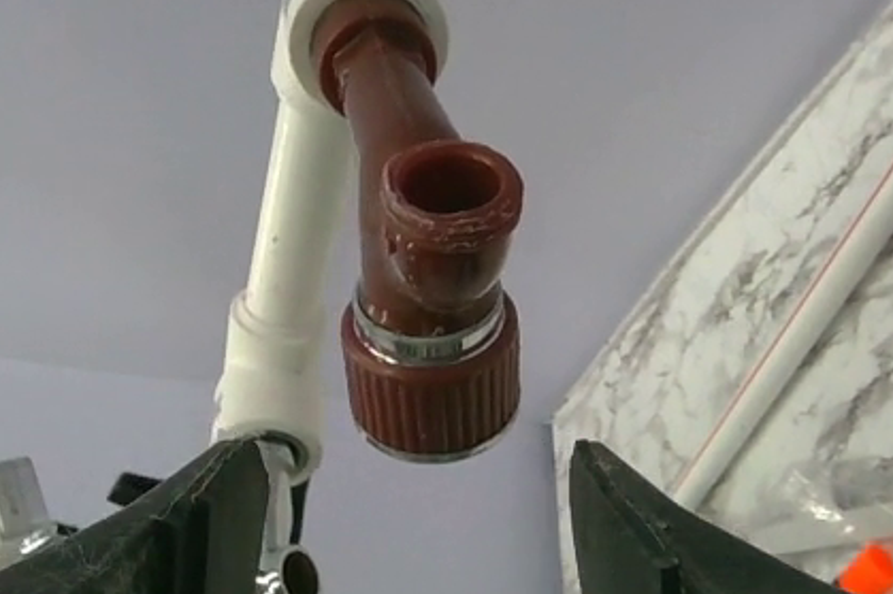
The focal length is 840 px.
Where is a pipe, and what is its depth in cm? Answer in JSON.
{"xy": [427, 326], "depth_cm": 14.0}
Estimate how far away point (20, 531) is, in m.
0.405
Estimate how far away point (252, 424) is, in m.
0.272
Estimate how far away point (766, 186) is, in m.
0.681
